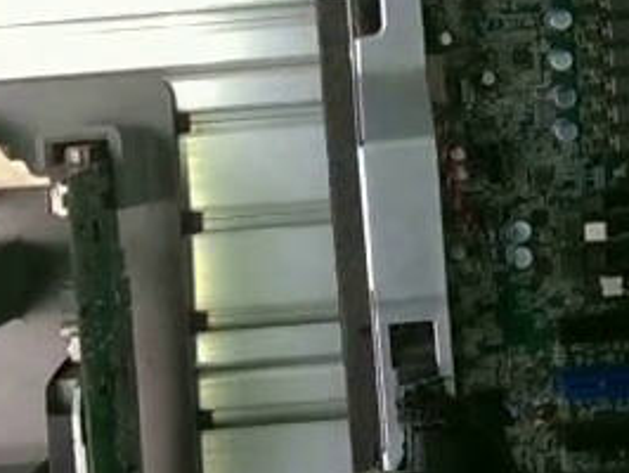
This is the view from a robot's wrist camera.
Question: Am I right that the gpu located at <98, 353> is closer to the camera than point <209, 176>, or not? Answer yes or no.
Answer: Yes.

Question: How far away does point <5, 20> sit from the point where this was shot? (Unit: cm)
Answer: 37.3 centimetres.

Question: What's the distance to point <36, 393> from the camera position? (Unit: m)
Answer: 0.385 metres.

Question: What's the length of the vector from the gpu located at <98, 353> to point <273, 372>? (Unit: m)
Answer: 0.089 metres.

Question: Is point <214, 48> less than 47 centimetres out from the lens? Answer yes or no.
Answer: Yes.

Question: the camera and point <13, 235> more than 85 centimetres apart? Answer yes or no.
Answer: No.

